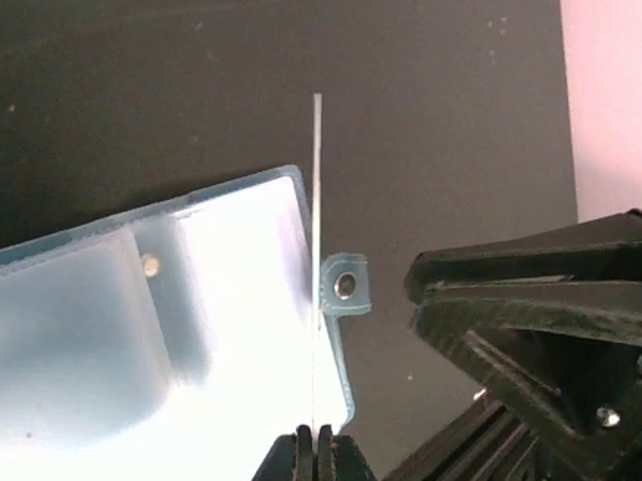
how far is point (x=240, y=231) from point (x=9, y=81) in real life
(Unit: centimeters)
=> 7.3 centimeters
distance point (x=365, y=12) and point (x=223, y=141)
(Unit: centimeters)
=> 12.5 centimeters
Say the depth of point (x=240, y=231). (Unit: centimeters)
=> 17.7 centimeters
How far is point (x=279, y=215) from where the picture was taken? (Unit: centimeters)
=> 19.4 centimeters
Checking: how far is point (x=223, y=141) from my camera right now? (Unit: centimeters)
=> 18.7 centimeters
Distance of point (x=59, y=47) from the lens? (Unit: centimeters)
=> 14.2 centimeters
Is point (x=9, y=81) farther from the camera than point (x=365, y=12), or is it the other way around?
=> point (x=365, y=12)
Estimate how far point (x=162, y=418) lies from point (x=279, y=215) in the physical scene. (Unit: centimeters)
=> 7.7 centimeters
